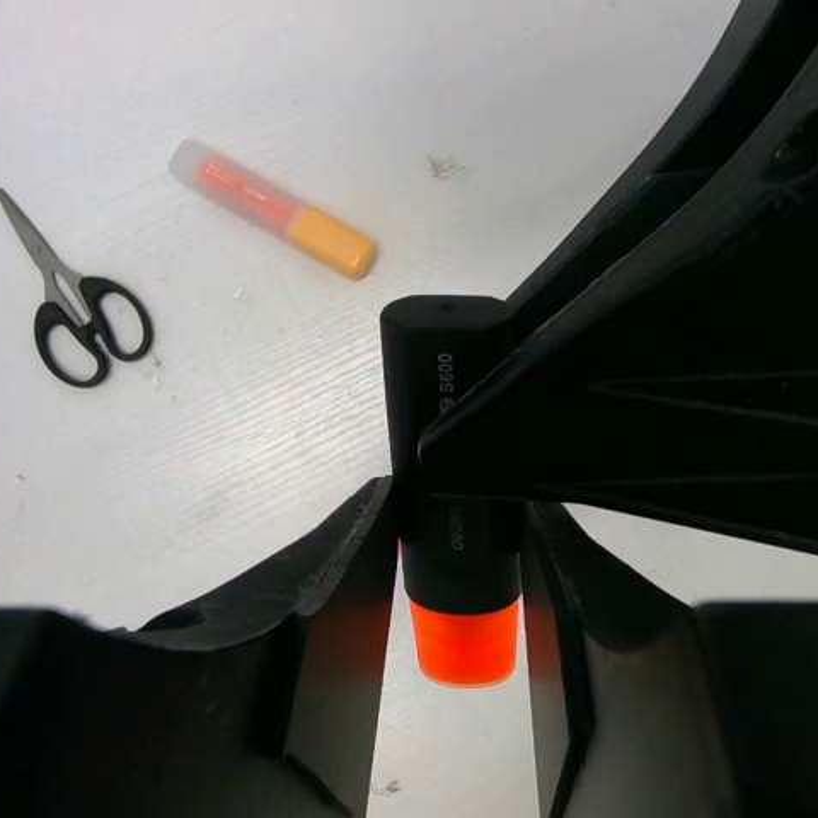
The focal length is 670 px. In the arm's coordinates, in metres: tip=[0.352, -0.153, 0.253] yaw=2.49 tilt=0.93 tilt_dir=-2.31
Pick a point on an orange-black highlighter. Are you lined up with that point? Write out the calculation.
Orange-black highlighter: at (445, 341)
Going straight down, the gripper lands at: (461, 494)
Offset right in the picture ≈ -0.005 m
Offset up in the picture ≈ 0.030 m
Picture right, in the arm's axes = (cos(yaw), sin(yaw)) = (cos(2.49), sin(2.49)) = (-0.795, 0.606)
Picture up, in the arm's axes = (-sin(yaw), cos(yaw)) = (-0.606, -0.795)
Move = offset right · picture right + offset up · picture up = -0.005 · (-0.795, 0.606) + 0.030 · (-0.606, -0.795) = (-0.014, -0.027) m
Goal = tip + move = (0.352, -0.153) + (-0.014, -0.027) = (0.338, -0.180) m
Distance to move = √((-0.014)² + (-0.027)²) = 0.030 m
Lined up (within 0.02 m)? 0.030 ≥ 0.02, so no
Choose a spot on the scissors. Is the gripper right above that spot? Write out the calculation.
Scissors: at (89, 290)
Going straight down, the gripper lands at: (461, 494)
Offset right in the picture ≈ -0.186 m
Offset up in the picture ≈ 0.093 m
Picture right, in the arm's axes = (cos(yaw), sin(yaw)) = (cos(2.49), sin(2.49)) = (-0.795, 0.606)
Picture up, in the arm's axes = (-sin(yaw), cos(yaw)) = (-0.606, -0.795)
Move = offset right · picture right + offset up · picture up = -0.186 · (-0.795, 0.606) + 0.093 · (-0.606, -0.795) = (0.092, -0.187) m
Goal = tip + move = (0.352, -0.153) + (0.092, -0.187) = (0.444, -0.340) m
Distance to move = √(0.092² + (-0.187)²) = 0.208 m
Lined up (within 0.02 m)? 0.208 ≥ 0.02, so no
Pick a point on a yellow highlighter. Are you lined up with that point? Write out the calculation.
Yellow highlighter: at (203, 169)
Going straight down, the gripper lands at: (461, 494)
Offset right in the picture ≈ -0.127 m
Offset up in the picture ≈ 0.163 m
Picture right, in the arm's axes = (cos(yaw), sin(yaw)) = (cos(2.49), sin(2.49)) = (-0.795, 0.606)
Picture up, in the arm's axes = (-sin(yaw), cos(yaw)) = (-0.606, -0.795)
Move = offset right · picture right + offset up · picture up = -0.127 · (-0.795, 0.606) + 0.163 · (-0.606, -0.795) = (0.002, -0.207) m
Goal = tip + move = (0.352, -0.153) + (0.002, -0.207) = (0.354, -0.360) m
Distance to move = √(0.002² + (-0.207)²) = 0.207 m
Lined up (within 0.02 m)? 0.207 ≥ 0.02, so no
